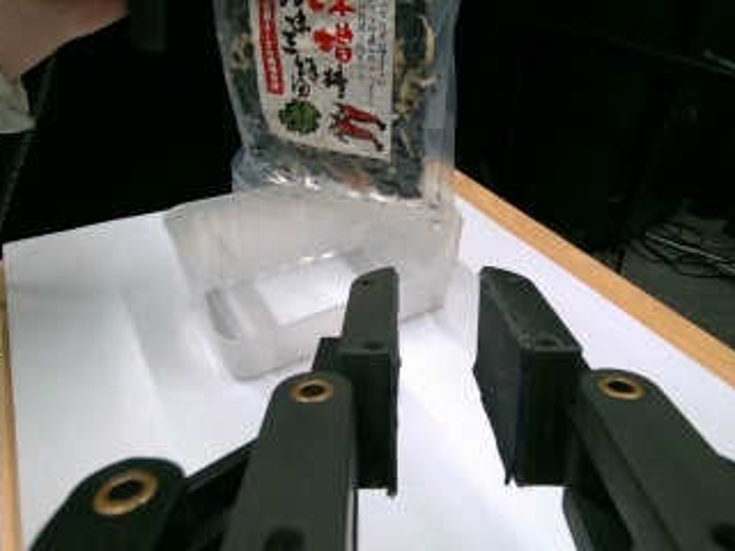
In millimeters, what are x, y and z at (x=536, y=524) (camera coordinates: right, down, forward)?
(108, 159, 311)

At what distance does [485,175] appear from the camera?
1644 millimetres

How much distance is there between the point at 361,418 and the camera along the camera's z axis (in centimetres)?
7.6

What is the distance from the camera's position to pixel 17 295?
0.471 metres

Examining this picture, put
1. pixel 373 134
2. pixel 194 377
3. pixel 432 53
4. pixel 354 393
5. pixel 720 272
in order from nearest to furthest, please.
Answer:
1. pixel 354 393
2. pixel 432 53
3. pixel 373 134
4. pixel 194 377
5. pixel 720 272

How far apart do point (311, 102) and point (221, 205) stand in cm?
14.8

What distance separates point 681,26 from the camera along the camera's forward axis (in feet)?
4.542

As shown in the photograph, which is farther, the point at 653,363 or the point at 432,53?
the point at 653,363

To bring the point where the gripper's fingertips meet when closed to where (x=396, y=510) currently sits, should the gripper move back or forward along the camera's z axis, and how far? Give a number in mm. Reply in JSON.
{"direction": "forward", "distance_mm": 205}

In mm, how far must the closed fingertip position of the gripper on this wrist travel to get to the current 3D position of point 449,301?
376

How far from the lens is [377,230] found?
0.518m

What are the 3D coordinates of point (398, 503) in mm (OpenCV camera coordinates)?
(20, 147, 320)

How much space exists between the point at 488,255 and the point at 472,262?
0.081 ft

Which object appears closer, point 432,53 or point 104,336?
point 432,53

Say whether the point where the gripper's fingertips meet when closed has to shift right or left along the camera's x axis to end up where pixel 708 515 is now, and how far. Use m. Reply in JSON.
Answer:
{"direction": "right", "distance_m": 0.018}

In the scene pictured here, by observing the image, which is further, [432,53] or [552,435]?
[432,53]

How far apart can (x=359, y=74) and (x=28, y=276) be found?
38.4cm

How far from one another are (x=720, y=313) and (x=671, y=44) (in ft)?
2.769

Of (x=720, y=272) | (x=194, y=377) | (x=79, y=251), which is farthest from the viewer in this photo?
(x=720, y=272)

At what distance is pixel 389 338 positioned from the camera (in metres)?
0.078

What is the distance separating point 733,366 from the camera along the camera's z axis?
444 mm

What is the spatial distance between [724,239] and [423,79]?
206.6cm

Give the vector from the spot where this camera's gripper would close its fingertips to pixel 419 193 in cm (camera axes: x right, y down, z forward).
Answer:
(2.2, -6.5, 24.4)

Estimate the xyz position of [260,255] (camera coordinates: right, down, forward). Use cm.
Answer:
(-10.3, -1.9, 49.2)

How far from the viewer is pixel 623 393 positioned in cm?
6.7

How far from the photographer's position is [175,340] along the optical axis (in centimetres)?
43.1

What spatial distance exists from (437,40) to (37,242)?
1.526 feet
